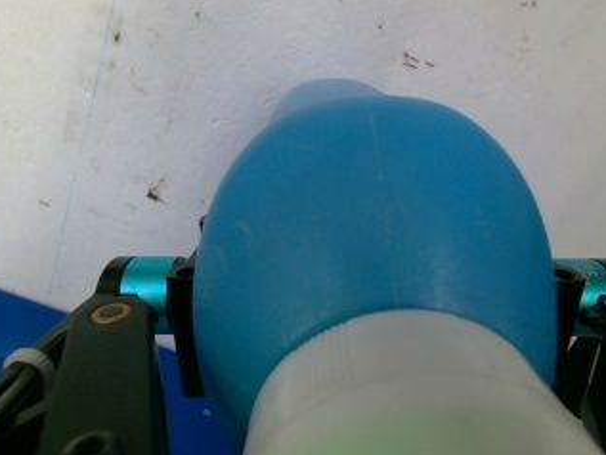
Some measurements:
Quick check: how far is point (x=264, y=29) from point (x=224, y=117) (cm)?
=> About 4.5 cm apart.
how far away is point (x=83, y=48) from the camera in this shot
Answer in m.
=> Somewhere near 0.197 m.
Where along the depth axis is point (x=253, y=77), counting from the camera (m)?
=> Depth: 0.200 m.
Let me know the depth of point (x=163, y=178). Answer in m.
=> Around 0.217 m.
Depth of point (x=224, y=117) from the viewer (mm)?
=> Depth: 206 mm.
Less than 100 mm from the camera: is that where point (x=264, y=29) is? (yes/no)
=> No.
